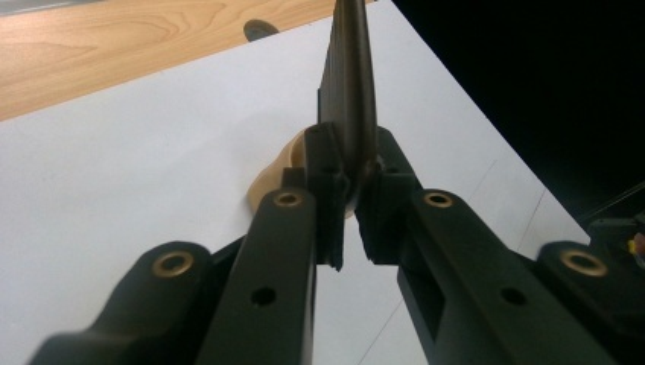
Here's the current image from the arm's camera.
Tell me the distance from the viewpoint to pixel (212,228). It's about 25.6 centimetres away.
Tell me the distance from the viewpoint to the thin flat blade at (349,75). It's about 8.9 centimetres away.
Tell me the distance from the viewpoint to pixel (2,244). It's about 19.5 centimetres away.
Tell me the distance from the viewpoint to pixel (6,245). It's about 19.6 centimetres away.
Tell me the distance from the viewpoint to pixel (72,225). It's about 21.4 centimetres away.
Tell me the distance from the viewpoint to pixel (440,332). It's about 6.6 centimetres away.
